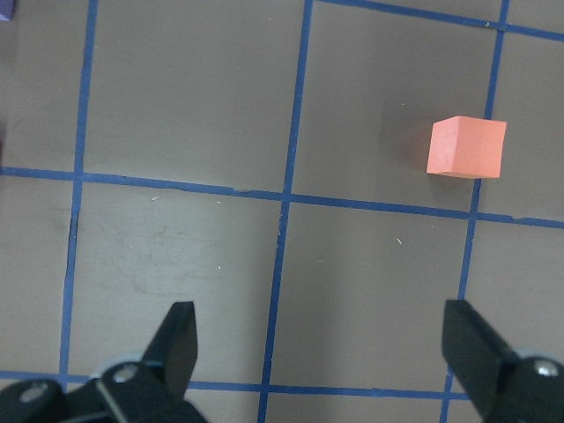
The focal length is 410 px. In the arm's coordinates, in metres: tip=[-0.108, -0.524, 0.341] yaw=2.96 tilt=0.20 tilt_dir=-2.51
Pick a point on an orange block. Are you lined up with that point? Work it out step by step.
Orange block: at (467, 144)
Going straight down, the gripper lands at: (268, 225)
Offset right in the image: about 0.216 m
Offset up in the image: about 0.087 m
Image right, in the arm's axes = (cos(yaw), sin(yaw)) = (cos(2.96), sin(2.96)) = (-0.984, 0.181)
Image up, in the arm's axes = (-sin(yaw), cos(yaw)) = (-0.181, -0.984)
Move = offset right * image right + offset up * image up = 0.216 * (-0.984, 0.181) + 0.087 * (-0.181, -0.984) = (-0.228, -0.047) m
Target = tip + move = (-0.108, -0.524) + (-0.228, -0.047) = (-0.336, -0.571) m
Length of the move = sqrt((-0.228)^2 + (-0.047)^2) = 0.233 m
Lined up (within 0.02 m)? 0.233 >= 0.02, so no
